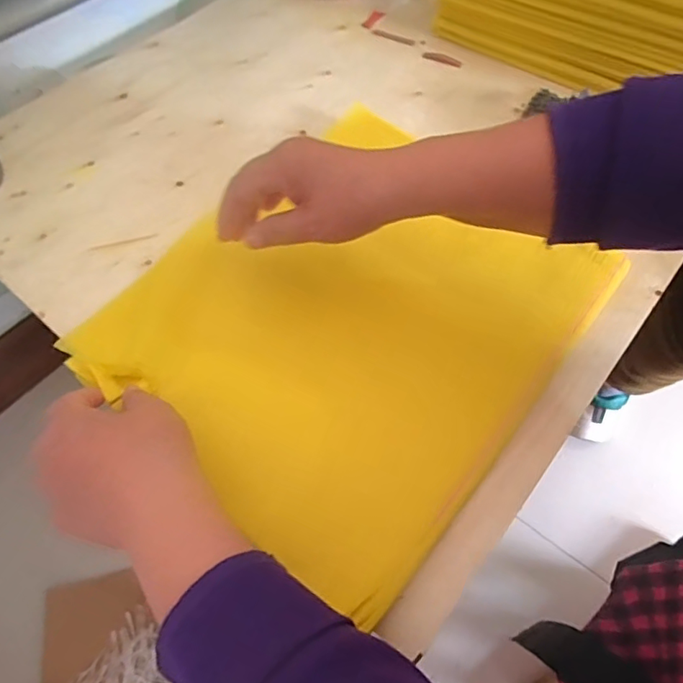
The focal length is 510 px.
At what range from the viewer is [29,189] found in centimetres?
49.3

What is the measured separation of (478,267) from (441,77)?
279 millimetres

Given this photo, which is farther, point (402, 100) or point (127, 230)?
point (402, 100)

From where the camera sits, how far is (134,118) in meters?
0.55

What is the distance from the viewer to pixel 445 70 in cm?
57.8

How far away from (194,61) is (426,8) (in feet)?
0.95

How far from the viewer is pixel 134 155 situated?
519mm

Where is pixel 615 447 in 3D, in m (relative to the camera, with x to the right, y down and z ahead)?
(0.415, 0.161, 0.754)

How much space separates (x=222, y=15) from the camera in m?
0.65

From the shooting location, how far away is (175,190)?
493 millimetres

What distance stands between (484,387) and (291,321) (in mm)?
153

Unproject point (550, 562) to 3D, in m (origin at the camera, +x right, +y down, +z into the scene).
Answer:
(0.291, 0.307, 0.689)

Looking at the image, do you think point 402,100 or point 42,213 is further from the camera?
point 402,100

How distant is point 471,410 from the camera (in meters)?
0.37

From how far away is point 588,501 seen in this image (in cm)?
73.0

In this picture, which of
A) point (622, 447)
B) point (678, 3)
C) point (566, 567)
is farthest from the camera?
point (622, 447)

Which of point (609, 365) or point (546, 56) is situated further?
point (546, 56)

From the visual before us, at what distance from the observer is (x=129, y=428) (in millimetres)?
267

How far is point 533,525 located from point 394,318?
0.49 meters

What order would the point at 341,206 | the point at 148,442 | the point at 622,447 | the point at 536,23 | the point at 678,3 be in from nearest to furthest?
the point at 148,442 → the point at 341,206 → the point at 678,3 → the point at 536,23 → the point at 622,447

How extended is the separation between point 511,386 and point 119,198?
0.39m

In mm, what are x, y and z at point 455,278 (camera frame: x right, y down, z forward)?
(92, -51, 409)

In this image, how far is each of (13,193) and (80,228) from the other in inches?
3.47
